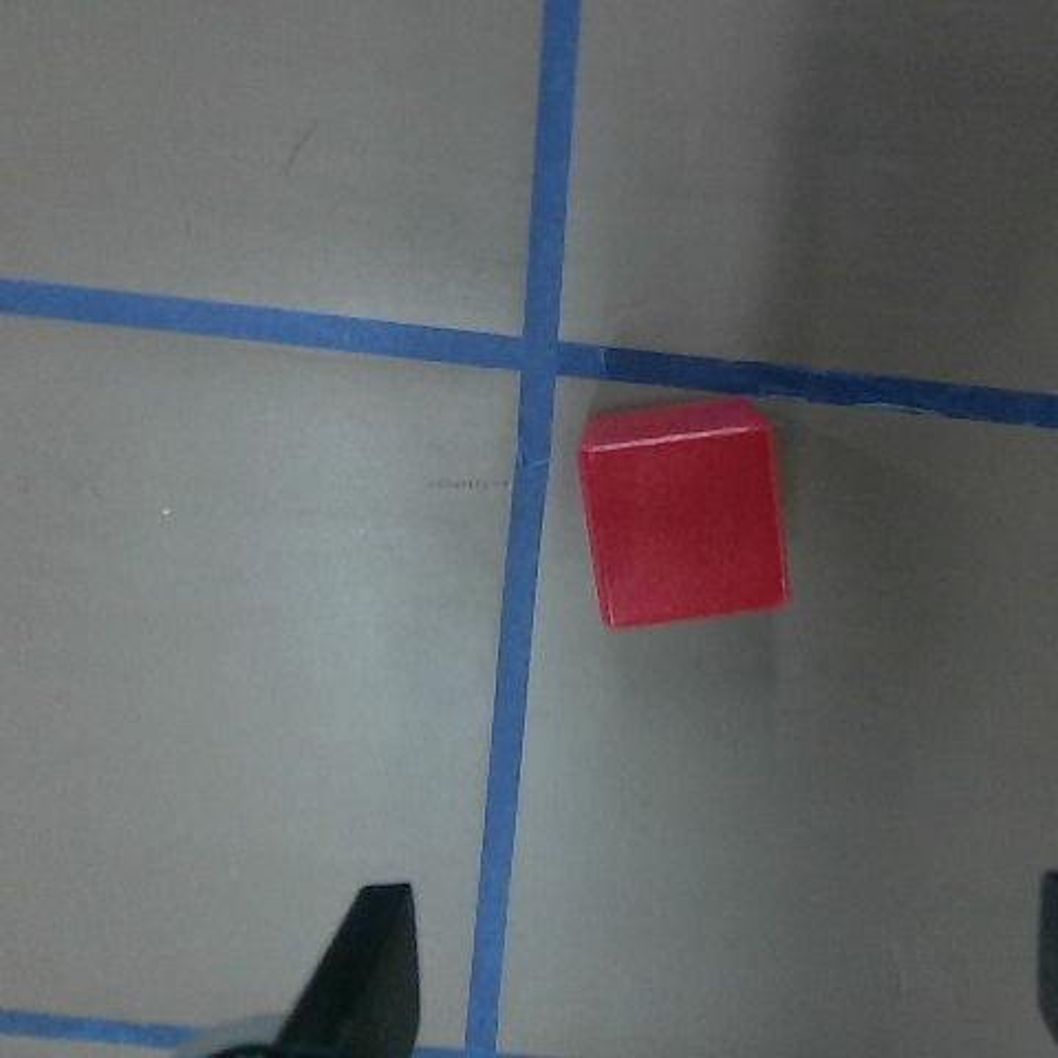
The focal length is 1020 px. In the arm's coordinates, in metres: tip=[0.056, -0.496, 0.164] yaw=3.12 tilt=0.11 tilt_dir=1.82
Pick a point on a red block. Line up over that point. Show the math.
Red block: at (675, 479)
Spot straight below the gripper: (669, 609)
Error right in the picture ≈ 0.000 m
Error up in the picture ≈ 0.048 m
Picture right, in the arm's axes = (cos(yaw), sin(yaw)) = (cos(3.12), sin(3.12)) = (-1.000, 0.022)
Picture up, in the arm's axes = (-sin(yaw), cos(yaw)) = (-0.022, -1.000)
Move = error right × picture right + error up × picture up = 0.000 × (-1.000, 0.022) + 0.048 × (-0.022, -1.000) = (-0.001, -0.048) m
Target = tip + move = (0.056, -0.496) + (-0.001, -0.048) = (0.055, -0.544) m
Length of the move = √((-0.001)² + (-0.048)²) = 0.048 m
Lined up before moving (within 0.02 m)? 0.048 ≥ 0.02, so no
